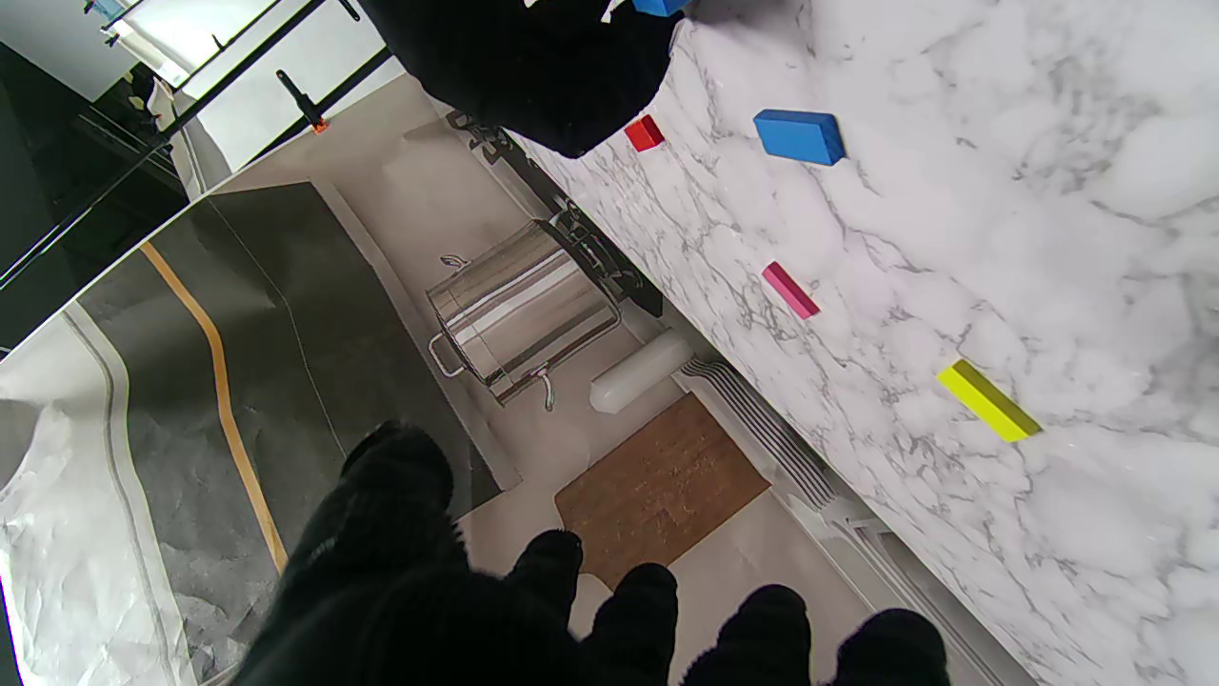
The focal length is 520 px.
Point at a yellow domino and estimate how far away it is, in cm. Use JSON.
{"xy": [963, 379], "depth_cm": 24.2}
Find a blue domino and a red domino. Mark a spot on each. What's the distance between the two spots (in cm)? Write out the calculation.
Blue domino: at (802, 136), depth ≈ 21.6 cm
Red domino: at (776, 277), depth ≈ 34.2 cm
Difference in the image plane ≈ 5.0 cm
Depth difference = 34.2 − 21.6 = 12.6 cm
Straight-line distance = √(difference in the image plane² + depth difference²) = √(5.0² + 12.6²) = 13.6 cm
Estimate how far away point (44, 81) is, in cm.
372.3
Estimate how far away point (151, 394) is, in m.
0.866
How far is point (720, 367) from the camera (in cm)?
72.9
